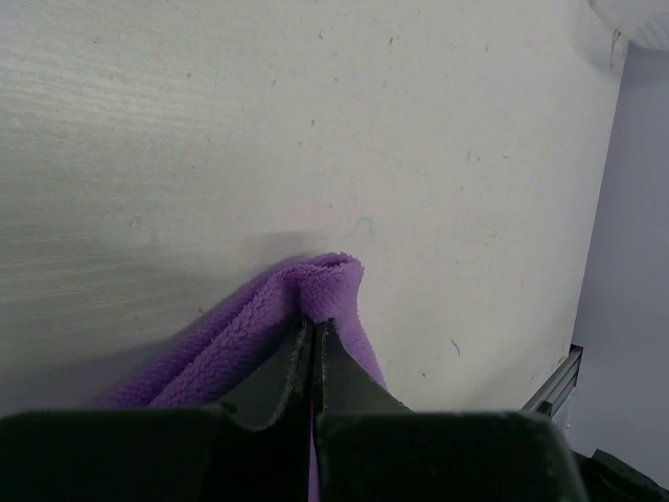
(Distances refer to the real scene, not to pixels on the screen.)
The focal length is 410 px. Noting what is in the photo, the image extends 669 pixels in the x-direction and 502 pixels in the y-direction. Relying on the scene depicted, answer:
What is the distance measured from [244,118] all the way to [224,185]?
0.023 metres

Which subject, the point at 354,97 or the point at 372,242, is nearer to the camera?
the point at 354,97

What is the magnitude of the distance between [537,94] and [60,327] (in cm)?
35.7

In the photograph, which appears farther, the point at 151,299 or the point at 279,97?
the point at 279,97

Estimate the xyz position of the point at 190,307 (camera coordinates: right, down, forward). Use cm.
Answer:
(-4.8, 1.7, 12.8)

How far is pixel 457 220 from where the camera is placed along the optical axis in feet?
0.850

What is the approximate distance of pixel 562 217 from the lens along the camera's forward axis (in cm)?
46.0

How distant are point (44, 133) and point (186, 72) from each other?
0.040 metres

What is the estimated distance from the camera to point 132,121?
10.6 cm

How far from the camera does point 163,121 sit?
112 millimetres

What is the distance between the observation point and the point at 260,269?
0.481 ft

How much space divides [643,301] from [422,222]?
0.586m

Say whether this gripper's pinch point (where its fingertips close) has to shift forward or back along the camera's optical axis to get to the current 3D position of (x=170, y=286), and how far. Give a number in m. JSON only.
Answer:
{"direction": "back", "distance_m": 0.026}

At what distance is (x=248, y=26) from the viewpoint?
126 mm

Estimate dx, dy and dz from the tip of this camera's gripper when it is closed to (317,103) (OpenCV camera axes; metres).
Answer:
(-0.001, -0.081, 0.004)

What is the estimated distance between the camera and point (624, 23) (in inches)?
18.47

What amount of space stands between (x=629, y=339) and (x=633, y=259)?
12.9 centimetres

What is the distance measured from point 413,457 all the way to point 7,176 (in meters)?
0.103

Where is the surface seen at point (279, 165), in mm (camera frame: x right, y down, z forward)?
(-22, -31, 145)

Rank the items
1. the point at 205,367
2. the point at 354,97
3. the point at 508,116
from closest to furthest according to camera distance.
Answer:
1. the point at 205,367
2. the point at 354,97
3. the point at 508,116

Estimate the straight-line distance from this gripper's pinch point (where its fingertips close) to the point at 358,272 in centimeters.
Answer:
2.5

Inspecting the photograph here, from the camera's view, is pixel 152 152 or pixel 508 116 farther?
pixel 508 116

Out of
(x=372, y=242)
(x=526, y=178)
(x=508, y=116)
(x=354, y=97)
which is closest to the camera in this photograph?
(x=354, y=97)

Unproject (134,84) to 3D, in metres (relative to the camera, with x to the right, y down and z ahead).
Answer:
(-0.054, -0.044, 0.104)

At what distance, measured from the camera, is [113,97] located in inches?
3.99

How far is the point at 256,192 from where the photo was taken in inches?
5.49

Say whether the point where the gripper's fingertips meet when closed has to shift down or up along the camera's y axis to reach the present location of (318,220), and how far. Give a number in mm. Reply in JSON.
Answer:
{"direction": "up", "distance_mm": 38}
